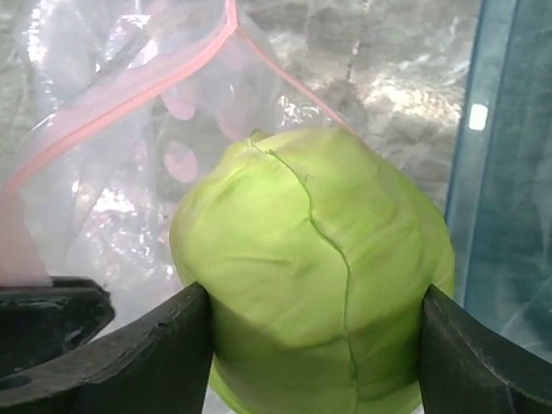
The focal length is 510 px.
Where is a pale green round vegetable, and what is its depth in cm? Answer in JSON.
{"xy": [314, 246], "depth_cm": 12.2}
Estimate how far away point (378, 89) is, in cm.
29.8
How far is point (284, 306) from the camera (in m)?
0.123
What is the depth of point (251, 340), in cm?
12.7
